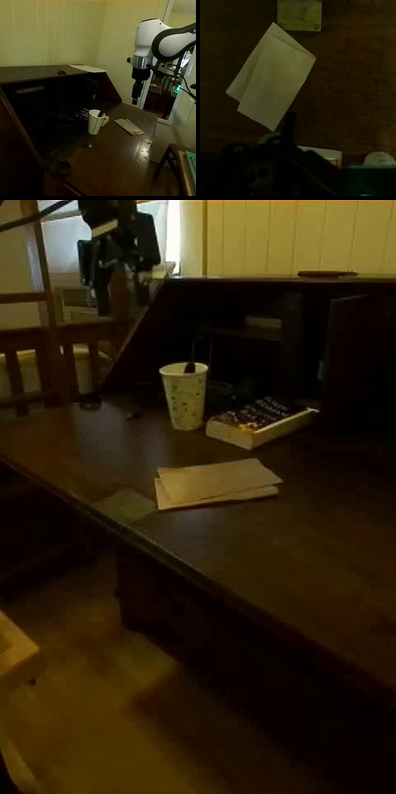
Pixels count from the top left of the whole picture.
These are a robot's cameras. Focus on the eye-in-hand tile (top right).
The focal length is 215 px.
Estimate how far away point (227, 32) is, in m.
0.404
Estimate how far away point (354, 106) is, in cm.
39.1
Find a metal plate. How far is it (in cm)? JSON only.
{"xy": [299, 11], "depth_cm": 37.0}
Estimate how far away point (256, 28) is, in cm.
39.2
